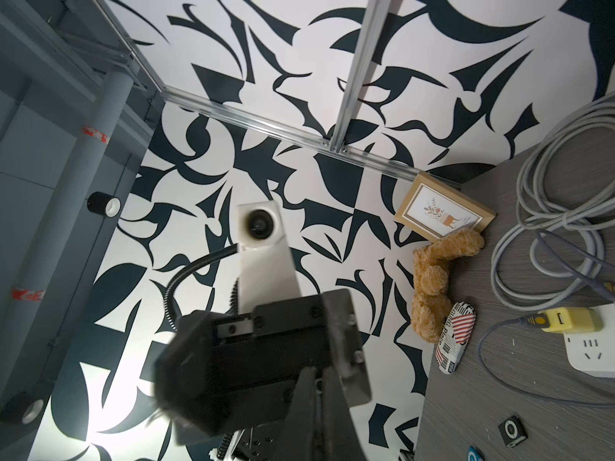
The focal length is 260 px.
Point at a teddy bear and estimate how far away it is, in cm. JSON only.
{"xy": [461, 242], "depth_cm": 60.1}
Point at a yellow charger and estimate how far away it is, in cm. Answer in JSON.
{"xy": [566, 319], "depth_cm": 31.3}
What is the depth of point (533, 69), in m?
0.41
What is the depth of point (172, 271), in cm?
70.3
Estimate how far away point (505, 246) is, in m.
0.53
